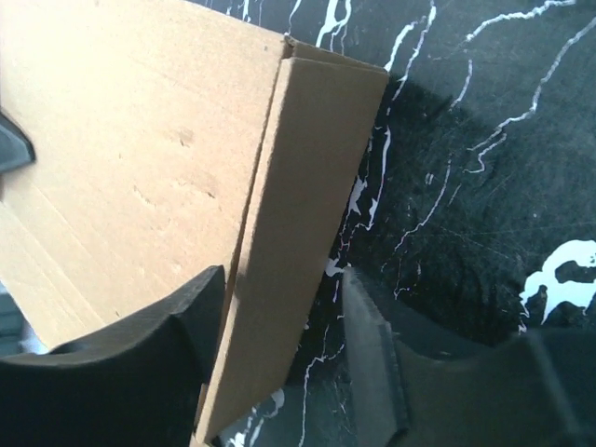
depth of the spot at x=263, y=137: 13.2 cm.
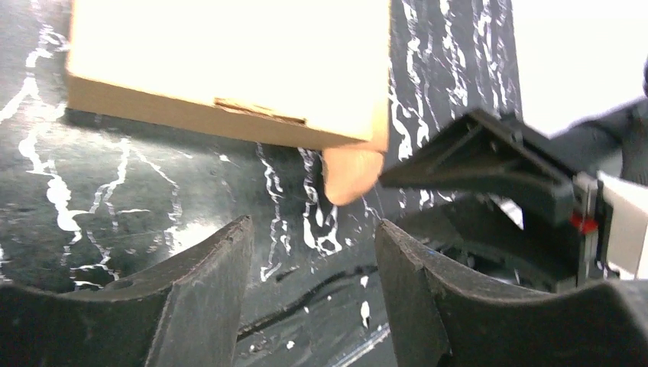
depth of the spot at x=552, y=271: 20.2 cm.
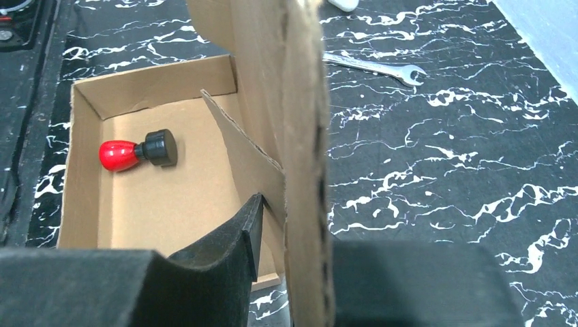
depth of the spot at x=185, y=48: 44.4 cm.
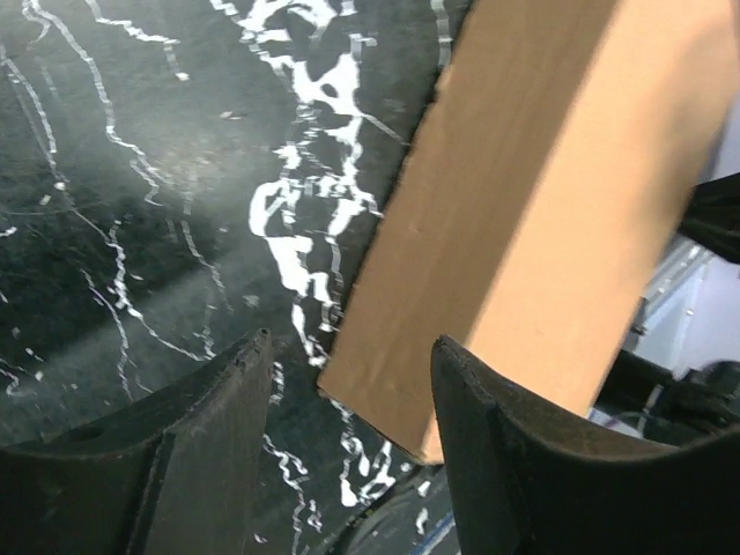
depth of the spot at x=452, y=115: 21.3 cm.
